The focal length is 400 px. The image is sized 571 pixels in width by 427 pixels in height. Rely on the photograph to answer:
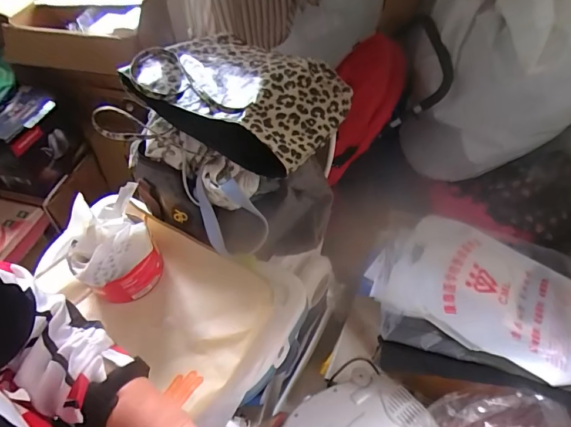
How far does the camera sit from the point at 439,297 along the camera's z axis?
0.90 metres

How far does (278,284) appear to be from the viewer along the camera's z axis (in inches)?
29.75

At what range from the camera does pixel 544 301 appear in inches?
36.21

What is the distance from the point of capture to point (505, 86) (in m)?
0.88

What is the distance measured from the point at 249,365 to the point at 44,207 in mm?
1376

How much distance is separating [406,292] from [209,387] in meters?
0.51

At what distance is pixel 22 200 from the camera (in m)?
1.60

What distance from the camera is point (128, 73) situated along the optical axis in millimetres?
725

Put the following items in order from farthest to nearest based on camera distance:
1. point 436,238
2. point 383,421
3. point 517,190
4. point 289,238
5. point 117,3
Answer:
point 117,3, point 517,190, point 436,238, point 383,421, point 289,238

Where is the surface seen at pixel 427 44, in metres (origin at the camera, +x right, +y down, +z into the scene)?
(0.382, -0.456, 1.067)

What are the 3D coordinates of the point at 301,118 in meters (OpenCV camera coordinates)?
(0.027, -0.161, 0.667)

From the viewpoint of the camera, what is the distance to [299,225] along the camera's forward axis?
2.620ft

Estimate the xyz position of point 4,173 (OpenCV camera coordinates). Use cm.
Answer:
(-110.1, -15.6, 155.6)

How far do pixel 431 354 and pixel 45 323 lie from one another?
744mm

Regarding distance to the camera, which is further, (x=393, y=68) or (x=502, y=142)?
(x=393, y=68)

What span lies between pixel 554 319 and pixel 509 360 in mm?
179

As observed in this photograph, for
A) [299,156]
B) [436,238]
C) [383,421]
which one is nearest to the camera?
[299,156]

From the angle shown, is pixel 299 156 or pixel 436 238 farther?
pixel 436 238

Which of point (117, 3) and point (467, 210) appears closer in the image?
point (467, 210)

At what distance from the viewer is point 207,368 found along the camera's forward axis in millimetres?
643

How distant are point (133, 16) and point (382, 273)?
128.1cm

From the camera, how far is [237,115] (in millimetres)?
632

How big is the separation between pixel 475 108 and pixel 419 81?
0.550 feet
